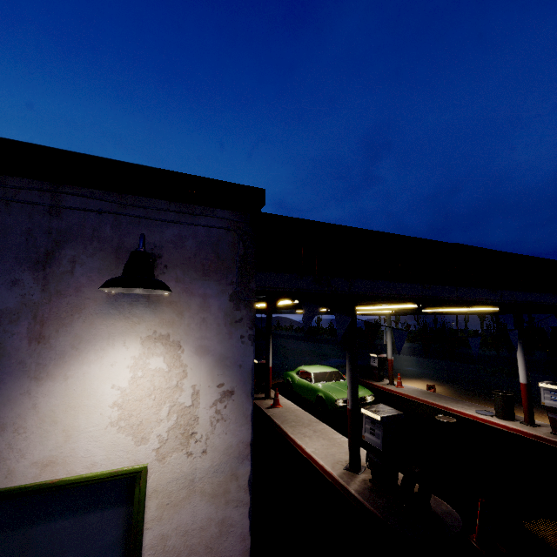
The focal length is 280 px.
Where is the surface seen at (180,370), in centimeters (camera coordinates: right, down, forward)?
(-86, 81, 246)

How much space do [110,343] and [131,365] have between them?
0.25m

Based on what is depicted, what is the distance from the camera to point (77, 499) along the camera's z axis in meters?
2.11

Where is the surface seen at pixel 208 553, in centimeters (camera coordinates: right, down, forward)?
(-59, 233, 236)

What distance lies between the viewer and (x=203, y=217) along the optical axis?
2.71m

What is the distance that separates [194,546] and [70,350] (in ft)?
6.31

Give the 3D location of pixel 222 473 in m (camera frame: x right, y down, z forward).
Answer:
(-0.50, 1.73, 2.48)

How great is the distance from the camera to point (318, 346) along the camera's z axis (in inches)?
1529

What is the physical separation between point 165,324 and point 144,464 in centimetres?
112

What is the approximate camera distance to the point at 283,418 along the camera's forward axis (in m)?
9.97

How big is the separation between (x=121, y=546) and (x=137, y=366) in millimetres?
1371

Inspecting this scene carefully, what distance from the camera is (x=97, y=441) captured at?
7.10 feet

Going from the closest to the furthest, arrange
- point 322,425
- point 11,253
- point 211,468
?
1. point 11,253
2. point 211,468
3. point 322,425

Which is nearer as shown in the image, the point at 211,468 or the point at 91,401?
the point at 91,401

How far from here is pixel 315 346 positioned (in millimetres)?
38844

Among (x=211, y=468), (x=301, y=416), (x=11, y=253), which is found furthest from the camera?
(x=301, y=416)

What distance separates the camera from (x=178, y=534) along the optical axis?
2291 mm

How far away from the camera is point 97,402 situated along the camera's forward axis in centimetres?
220

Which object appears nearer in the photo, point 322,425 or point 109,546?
point 109,546

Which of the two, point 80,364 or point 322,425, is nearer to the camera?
point 80,364

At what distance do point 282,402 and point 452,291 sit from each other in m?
9.67

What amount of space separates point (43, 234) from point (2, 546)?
2218 millimetres

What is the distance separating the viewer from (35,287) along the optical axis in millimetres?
2137
